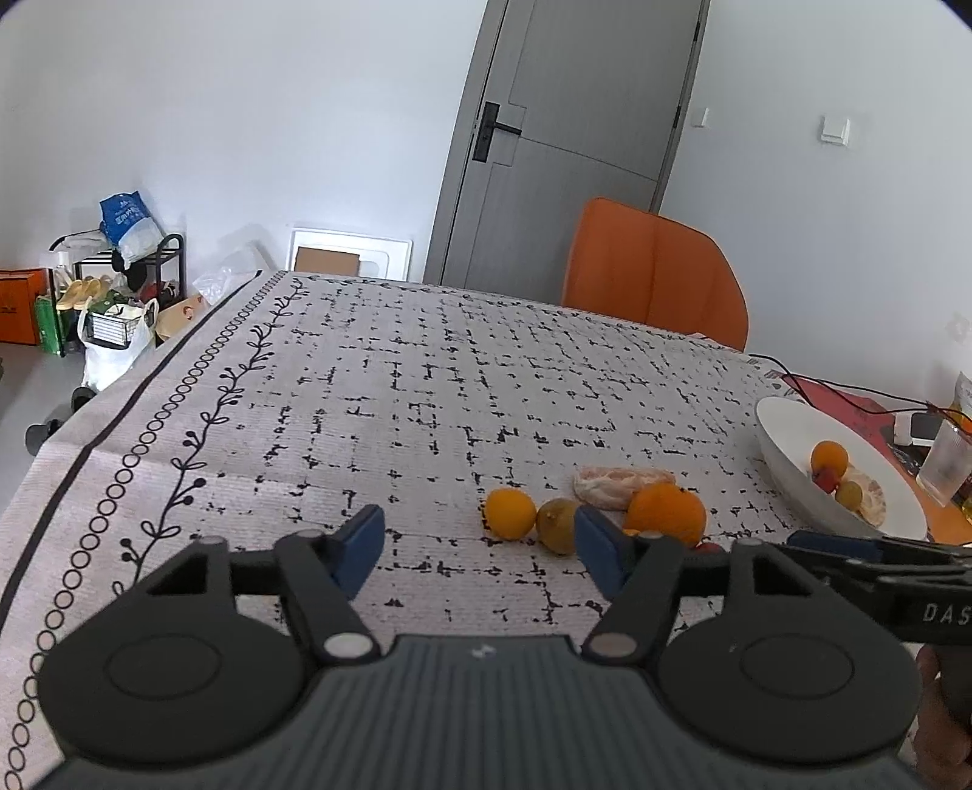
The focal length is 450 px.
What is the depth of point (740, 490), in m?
0.283
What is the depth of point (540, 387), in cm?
34.1
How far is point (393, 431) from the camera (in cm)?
25.4
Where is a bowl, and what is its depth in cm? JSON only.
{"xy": [784, 425], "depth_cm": 35.2}
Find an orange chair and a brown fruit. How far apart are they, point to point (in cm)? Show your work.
Orange chair: at (655, 274), depth ≈ 84.5 cm
Brown fruit: at (556, 524), depth ≈ 19.8 cm
Offset in the image plane ≈ 45.4 cm
Depth offset = 84.5 - 19.8 = 64.7 cm
Total distance = √(offset in the image plane² + depth offset²) = √(45.4² + 64.7²) = 79.0 cm
